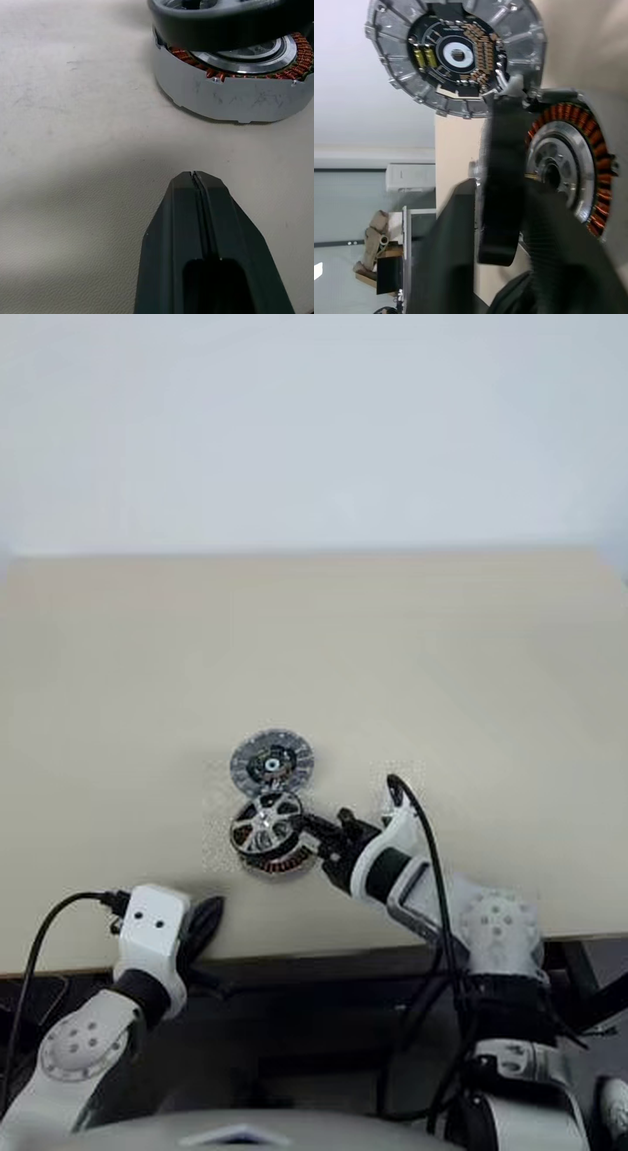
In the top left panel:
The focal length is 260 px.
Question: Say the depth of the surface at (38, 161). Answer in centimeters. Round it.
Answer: Around 12 cm

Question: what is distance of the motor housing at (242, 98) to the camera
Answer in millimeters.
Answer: Around 112 mm

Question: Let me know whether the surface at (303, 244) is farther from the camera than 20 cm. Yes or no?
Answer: No

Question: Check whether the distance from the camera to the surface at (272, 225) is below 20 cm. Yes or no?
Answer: Yes

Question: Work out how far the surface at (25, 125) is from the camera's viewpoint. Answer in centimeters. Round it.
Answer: Around 13 cm

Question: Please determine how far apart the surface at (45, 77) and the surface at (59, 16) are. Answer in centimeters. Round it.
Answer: Around 8 cm

